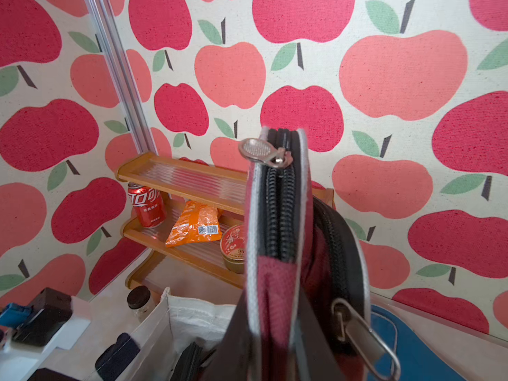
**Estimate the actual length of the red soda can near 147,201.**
Somewhere around 11.0 cm.

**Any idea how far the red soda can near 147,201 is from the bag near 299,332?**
Somewhere around 58.8 cm.

